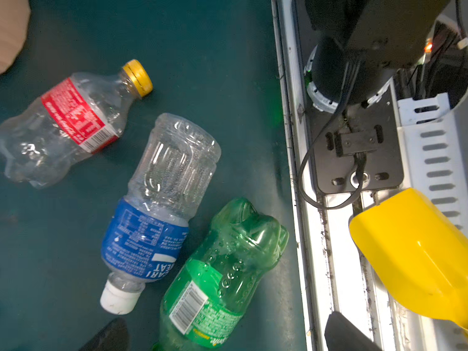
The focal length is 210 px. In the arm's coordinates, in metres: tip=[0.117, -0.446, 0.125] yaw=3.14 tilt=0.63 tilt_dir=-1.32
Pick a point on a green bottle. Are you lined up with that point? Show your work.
Green bottle: pixel (219, 274)
Going straight down, the gripper lands at: (236, 287)
Gap right in the picture ≈ -0.011 m
Gap up in the picture ≈ 0.008 m
Picture right, in the arm's axes = (cos(yaw), sin(yaw)) = (cos(3.14), sin(3.14)) = (-1.000, 0.002)
Picture up, in the arm's axes = (-sin(yaw), cos(yaw)) = (-0.002, -1.000)
Move = gap right × picture right + gap up × picture up = -0.011 × (-1.000, 0.002) + 0.008 × (-0.002, -1.000) = (0.011, -0.008) m
New position = tip + move = (0.117, -0.446) + (0.011, -0.008) = (0.128, -0.454) m
Length of the move = √(0.011² + (-0.008)²) = 0.014 m
Lined up (within 0.02 m)? 0.014 < 0.02, so yes
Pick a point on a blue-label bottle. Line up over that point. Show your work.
Blue-label bottle: pixel (151, 225)
Going straight down, the gripper lands at: (236, 287)
Gap right in the picture ≈ -0.064 m
Gap up in the picture ≈ 0.041 m
Picture right, in the arm's axes = (cos(yaw), sin(yaw)) = (cos(3.14), sin(3.14)) = (-1.000, 0.002)
Picture up, in the arm's axes = (-sin(yaw), cos(yaw)) = (-0.002, -1.000)
Move = gap right × picture right + gap up × picture up = -0.064 × (-1.000, 0.002) + 0.041 × (-0.002, -1.000) = (0.064, -0.041) m
New position = tip + move = (0.117, -0.446) + (0.064, -0.041) = (0.181, -0.487) m
Length of the move = √(0.064² + (-0.041)²) = 0.076 m
Lined up already (within 0.02 m)? 0.076 ≥ 0.02, so no
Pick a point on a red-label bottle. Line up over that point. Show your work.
Red-label bottle: pixel (70, 126)
Going straight down, the gripper lands at: (236, 287)
Gap right in the picture ≈ -0.148 m
Gap up in the picture ≈ 0.126 m
Picture right, in the arm's axes = (cos(yaw), sin(yaw)) = (cos(3.14), sin(3.14)) = (-1.000, 0.002)
Picture up, in the arm's axes = (-sin(yaw), cos(yaw)) = (-0.002, -1.000)
Move = gap right × picture right + gap up × picture up = -0.148 × (-1.000, 0.002) + 0.126 × (-0.002, -1.000) = (0.148, -0.126) m
New position = tip + move = (0.117, -0.446) + (0.148, -0.126) = (0.265, -0.572) m
Length of the move = √(0.148² + (-0.126)²) = 0.194 m
Lined up already (within 0.02 m)? 0.194 ≥ 0.02, so no
